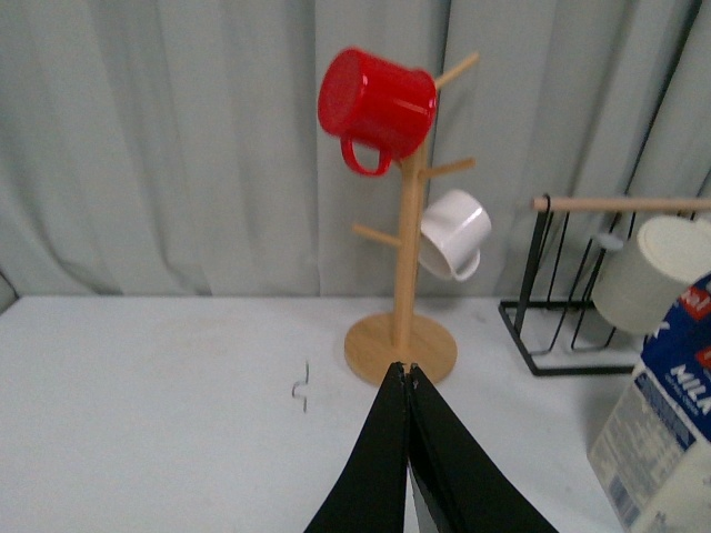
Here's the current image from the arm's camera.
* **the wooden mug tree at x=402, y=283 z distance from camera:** 18 inches
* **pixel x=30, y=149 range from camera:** 19 inches
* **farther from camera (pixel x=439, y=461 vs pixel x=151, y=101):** pixel x=151, y=101
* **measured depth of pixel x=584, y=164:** 19 inches
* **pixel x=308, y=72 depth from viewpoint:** 17 inches
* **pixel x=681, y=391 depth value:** 12 inches
